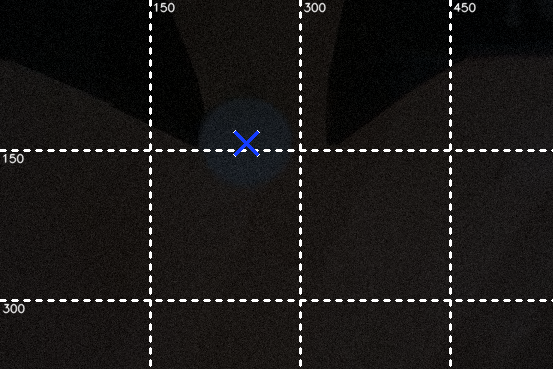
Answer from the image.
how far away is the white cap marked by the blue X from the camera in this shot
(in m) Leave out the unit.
0.090
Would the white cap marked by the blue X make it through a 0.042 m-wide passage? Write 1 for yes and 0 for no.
1
